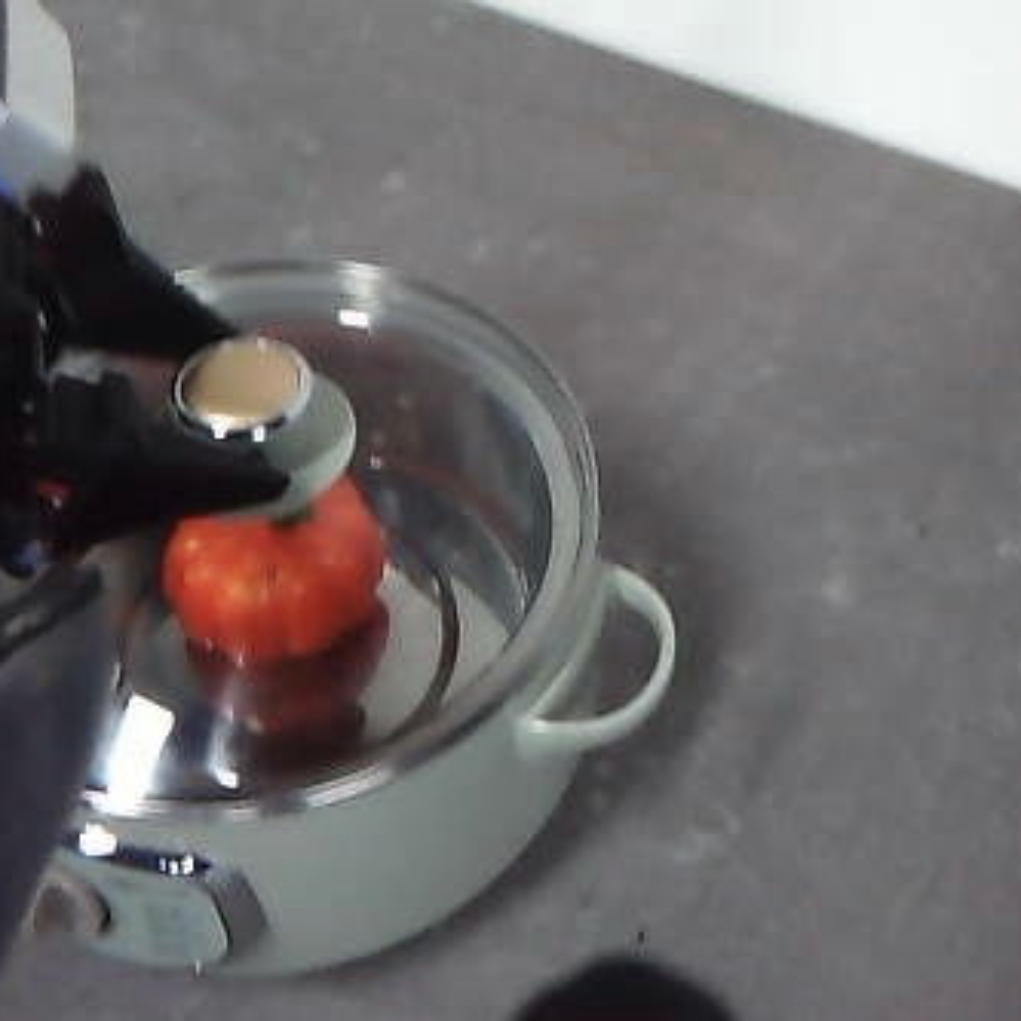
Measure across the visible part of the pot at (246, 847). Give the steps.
True size ≈ 24.6 cm
Opposite edges: (322, 965), (438, 294)
Size in the image = √((438 - 322)² + (965 - 294)²) = 681 px
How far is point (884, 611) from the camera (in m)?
0.632
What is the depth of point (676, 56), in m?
0.925
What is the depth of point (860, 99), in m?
0.879
